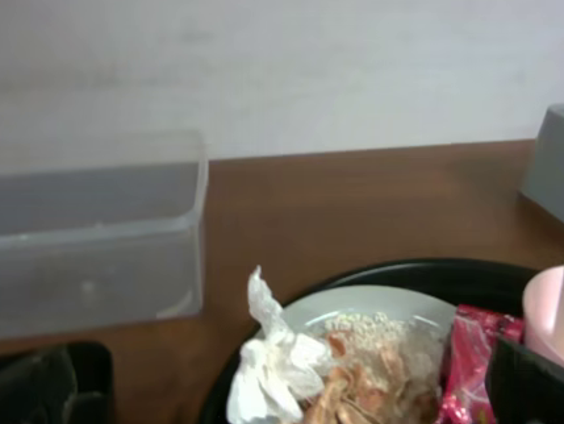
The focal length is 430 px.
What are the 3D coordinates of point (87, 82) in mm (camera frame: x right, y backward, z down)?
(-250, -547, -167)

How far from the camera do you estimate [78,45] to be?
526mm

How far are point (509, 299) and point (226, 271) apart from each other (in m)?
0.245

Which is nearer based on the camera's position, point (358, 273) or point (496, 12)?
point (358, 273)

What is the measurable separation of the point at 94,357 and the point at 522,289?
12.98 inches

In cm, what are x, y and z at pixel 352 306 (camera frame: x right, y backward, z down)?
(5.5, -33.3, 7.3)

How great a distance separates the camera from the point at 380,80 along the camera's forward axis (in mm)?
590

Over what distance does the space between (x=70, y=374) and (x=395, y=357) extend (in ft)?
0.720

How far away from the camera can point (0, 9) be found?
0.497 m

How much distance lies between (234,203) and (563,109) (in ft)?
1.270

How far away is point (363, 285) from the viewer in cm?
35.6

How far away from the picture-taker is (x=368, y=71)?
1.909ft

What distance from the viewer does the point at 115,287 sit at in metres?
0.314

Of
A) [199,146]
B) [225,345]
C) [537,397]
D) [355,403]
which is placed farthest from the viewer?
[199,146]

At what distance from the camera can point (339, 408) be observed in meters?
0.242

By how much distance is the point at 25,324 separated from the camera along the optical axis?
0.322 meters

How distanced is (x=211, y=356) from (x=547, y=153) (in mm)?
417

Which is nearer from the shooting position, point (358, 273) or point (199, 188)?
point (199, 188)

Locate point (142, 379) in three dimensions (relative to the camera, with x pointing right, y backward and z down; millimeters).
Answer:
(-97, -297, 117)

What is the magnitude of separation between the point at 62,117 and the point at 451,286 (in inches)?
20.37

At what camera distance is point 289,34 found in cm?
54.7

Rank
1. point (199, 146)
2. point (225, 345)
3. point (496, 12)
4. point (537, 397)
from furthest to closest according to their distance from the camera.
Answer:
point (496, 12)
point (199, 146)
point (225, 345)
point (537, 397)
